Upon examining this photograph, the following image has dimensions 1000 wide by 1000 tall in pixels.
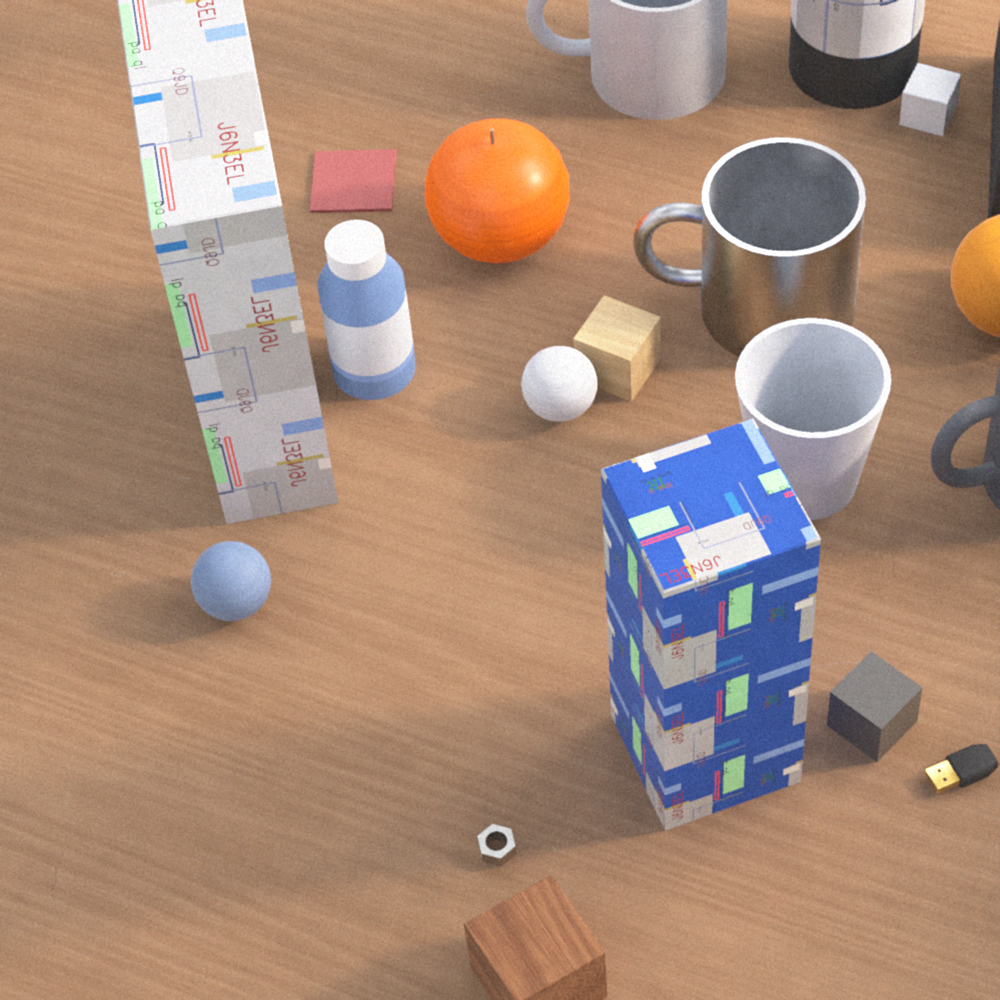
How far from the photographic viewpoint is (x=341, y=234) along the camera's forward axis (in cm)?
122.1

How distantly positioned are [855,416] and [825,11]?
0.27 m

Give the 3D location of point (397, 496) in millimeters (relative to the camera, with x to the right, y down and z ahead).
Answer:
(-54, -2, 1245)

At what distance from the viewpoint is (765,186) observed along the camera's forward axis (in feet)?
4.22

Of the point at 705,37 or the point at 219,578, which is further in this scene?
the point at 705,37

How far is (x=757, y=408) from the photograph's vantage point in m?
1.21

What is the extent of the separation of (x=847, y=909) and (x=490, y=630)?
0.23 metres

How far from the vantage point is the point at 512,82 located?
142.4 centimetres

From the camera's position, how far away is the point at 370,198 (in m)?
1.37

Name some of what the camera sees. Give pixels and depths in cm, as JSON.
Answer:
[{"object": "cup", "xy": [815, 398], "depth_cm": 122.6}, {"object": "cube", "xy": [874, 706], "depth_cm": 111.7}]

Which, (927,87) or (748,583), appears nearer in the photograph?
(748,583)

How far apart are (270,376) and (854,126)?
422 mm

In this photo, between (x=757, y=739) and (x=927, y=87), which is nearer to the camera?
(x=757, y=739)

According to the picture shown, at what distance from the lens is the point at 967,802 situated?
1119mm

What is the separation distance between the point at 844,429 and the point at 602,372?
16.6 centimetres

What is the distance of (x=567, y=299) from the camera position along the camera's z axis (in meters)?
1.32

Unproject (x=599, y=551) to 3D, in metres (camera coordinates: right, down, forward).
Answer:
(0.051, 0.026, 1.217)

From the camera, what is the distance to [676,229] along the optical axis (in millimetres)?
1346
